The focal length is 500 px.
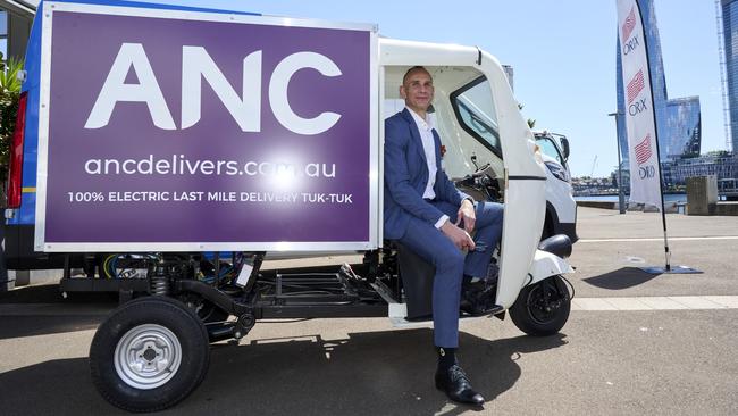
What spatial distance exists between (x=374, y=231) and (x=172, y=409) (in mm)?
1668

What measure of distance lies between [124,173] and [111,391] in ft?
4.29

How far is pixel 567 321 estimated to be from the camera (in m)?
4.95

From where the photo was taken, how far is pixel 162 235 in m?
3.07

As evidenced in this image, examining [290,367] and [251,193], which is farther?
[290,367]

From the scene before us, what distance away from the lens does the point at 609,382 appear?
11.4 feet

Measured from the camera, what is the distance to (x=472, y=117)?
179 inches

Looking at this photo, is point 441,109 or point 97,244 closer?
point 97,244

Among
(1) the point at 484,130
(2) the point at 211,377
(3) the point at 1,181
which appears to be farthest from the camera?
(3) the point at 1,181

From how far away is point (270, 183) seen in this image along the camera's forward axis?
3.17m

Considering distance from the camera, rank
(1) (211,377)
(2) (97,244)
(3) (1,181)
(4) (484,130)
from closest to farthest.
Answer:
(2) (97,244), (1) (211,377), (4) (484,130), (3) (1,181)

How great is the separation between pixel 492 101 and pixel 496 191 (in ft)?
2.87

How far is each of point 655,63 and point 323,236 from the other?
18974 mm

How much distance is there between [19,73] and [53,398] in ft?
6.96

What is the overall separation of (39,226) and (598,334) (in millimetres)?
4504

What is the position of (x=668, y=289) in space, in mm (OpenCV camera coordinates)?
(3896, 1057, 6531)

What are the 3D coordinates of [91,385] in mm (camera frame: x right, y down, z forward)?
(-1937, 1240, 3500)

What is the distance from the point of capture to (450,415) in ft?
9.72

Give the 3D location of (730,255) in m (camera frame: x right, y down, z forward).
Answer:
(6.58, 0.86, 9.13)

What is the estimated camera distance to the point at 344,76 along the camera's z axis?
10.7ft

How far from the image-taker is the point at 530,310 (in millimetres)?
4488

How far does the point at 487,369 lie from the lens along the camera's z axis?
3750 millimetres

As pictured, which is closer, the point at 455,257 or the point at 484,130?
the point at 455,257
